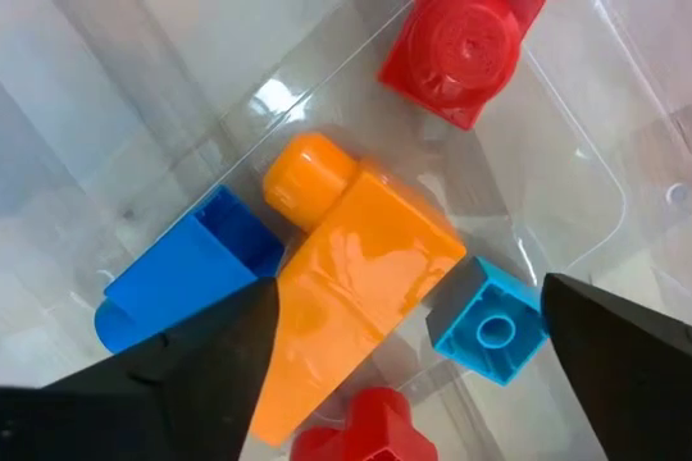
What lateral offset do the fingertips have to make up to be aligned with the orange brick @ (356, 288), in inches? Left: 0.7 inches.
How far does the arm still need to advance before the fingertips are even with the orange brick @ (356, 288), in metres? ~0.012 metres.
